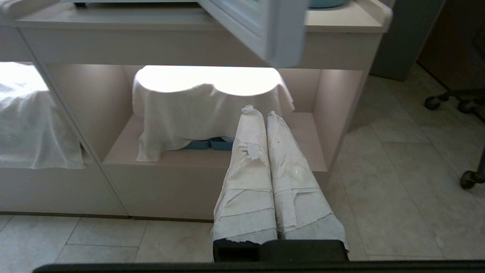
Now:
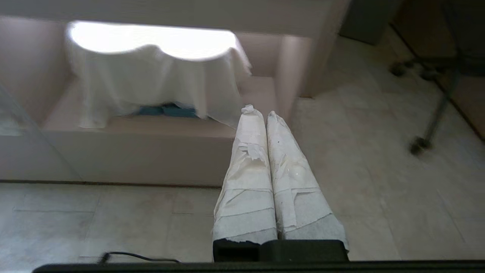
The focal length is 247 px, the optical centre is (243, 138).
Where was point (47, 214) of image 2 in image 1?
[94, 248]
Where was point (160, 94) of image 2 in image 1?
[211, 128]
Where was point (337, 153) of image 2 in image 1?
[380, 188]
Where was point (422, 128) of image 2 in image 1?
[470, 161]
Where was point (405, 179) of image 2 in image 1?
[460, 216]
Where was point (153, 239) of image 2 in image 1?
out of view
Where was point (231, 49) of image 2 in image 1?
[278, 85]
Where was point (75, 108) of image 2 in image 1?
[131, 144]
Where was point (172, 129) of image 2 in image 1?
[220, 162]
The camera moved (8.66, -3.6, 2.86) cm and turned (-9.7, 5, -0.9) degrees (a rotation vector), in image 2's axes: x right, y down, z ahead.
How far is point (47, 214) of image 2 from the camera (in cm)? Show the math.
Same point in image 1: (94, 248)
Lens distortion: small
With the camera's turn undone = (94, 248) rotated by (9.7, -5, 0.9) degrees = (72, 203)
Parallax in x = 72 - 47 = 25 px
Pixels from centre = 72 - 243 = -171 px
Depth = (focal length * move right - pixels from centre * move ahead) / parallax = (247 * 8.66 - (-171) * 2.86) / 25 = (2139.02 - (-489.06)) / 25 = 2628.08 / 25 = 105.1 cm
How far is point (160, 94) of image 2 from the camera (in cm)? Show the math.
Same point in image 1: (211, 128)
Lens distortion: small
With the camera's turn undone = (211, 128) rotated by (9.7, -5, 0.9) degrees = (188, 84)
Parallax in x = 188 - 160 = 28 px
Pixels from centre = 188 - 243 = -55 px
Depth = (focal length * move right - pixels from centre * move ahead) / parallax = (247 * 8.66 - (-55) * 2.86) / 28 = (2139.02 - (-157.3)) / 28 = 2296.32 / 28 = 82.0 cm
